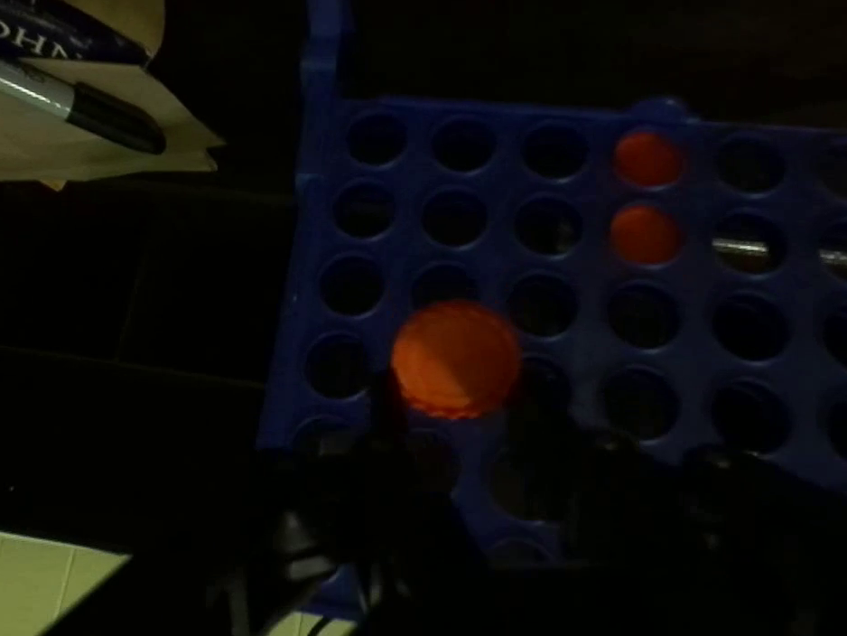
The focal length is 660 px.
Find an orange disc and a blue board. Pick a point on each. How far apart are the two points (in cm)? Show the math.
Orange disc: pixel (643, 229), depth ≈ 23.6 cm
Blue board: pixel (462, 195), depth ≈ 25.1 cm
Difference across the image ≈ 6.3 cm
Depth difference = 25.1 - 23.6 = 1.5 cm
Distance = √(difference across the image² + depth difference²) = √(6.3² + 1.5²) = 6.5 cm
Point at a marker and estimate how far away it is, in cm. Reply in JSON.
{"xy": [80, 105], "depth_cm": 31.5}
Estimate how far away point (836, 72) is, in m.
0.260
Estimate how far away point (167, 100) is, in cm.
32.3
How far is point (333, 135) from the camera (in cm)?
26.2
